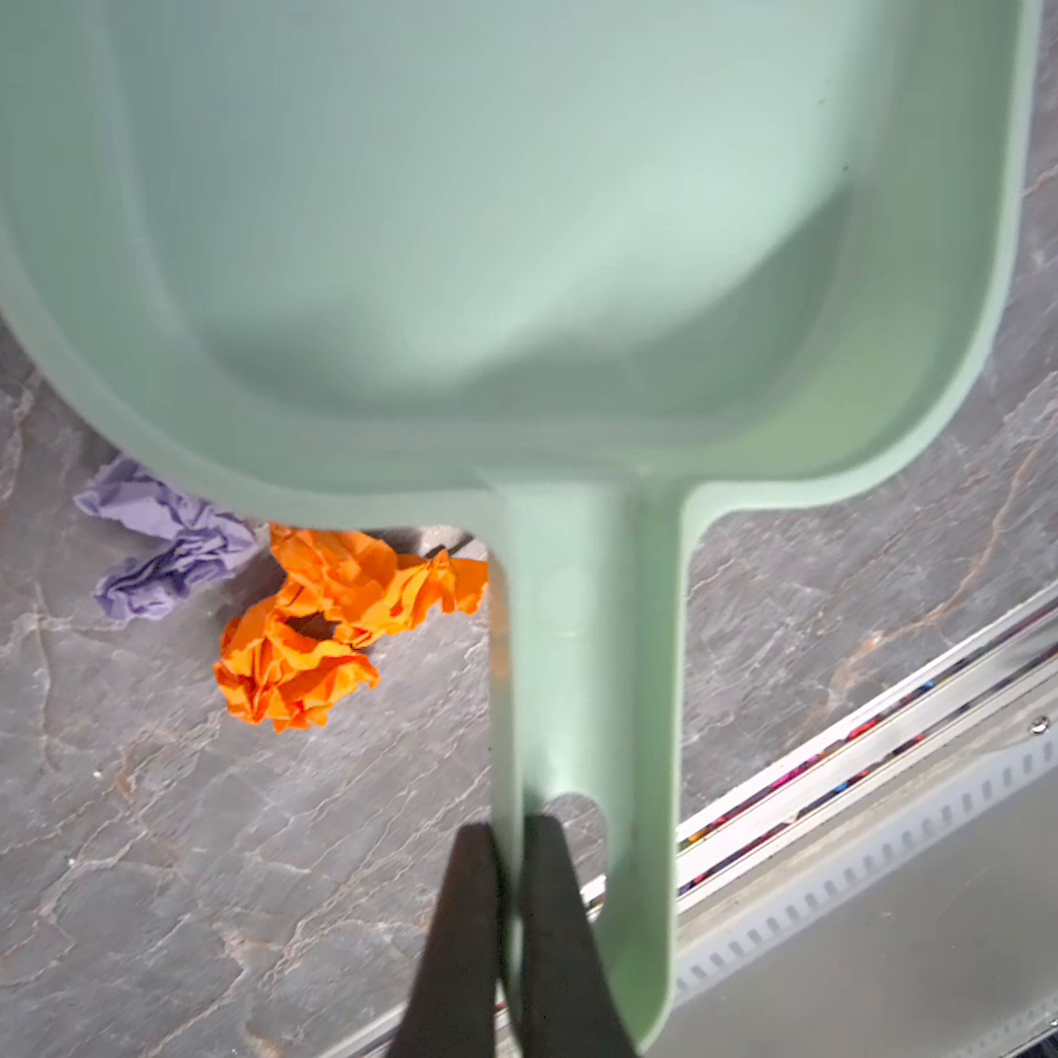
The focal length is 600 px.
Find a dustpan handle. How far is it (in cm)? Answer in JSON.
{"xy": [587, 548], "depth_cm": 8.9}
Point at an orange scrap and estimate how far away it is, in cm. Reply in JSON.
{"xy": [358, 585], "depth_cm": 13.5}
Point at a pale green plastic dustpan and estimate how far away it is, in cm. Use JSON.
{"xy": [564, 277], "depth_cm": 10.5}
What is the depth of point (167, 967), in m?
0.202
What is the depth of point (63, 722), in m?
0.150
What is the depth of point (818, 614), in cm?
20.2
